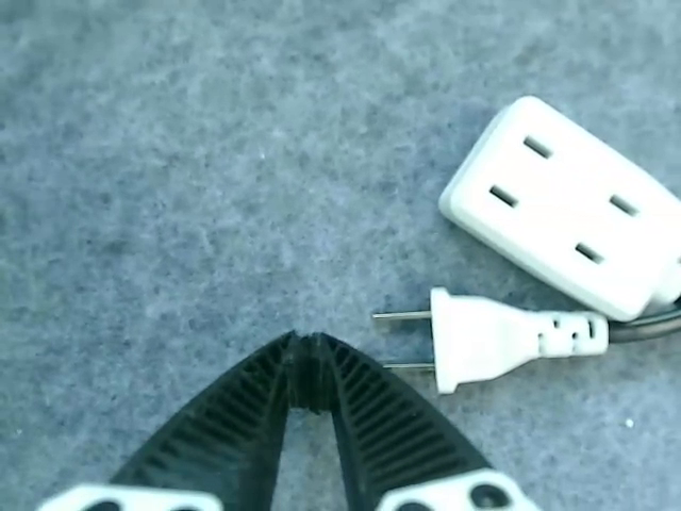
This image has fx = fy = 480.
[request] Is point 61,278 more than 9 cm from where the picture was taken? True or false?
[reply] True
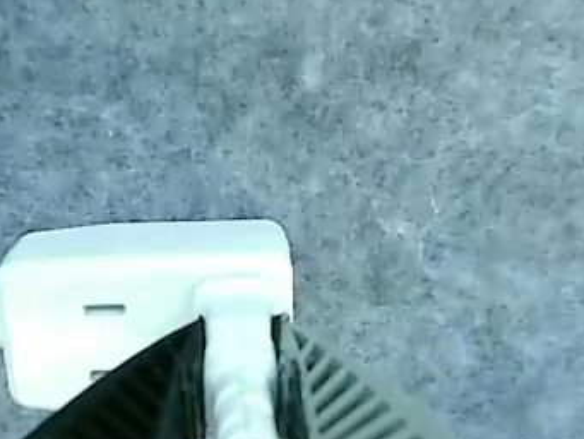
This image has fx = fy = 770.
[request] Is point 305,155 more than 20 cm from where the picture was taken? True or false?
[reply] False
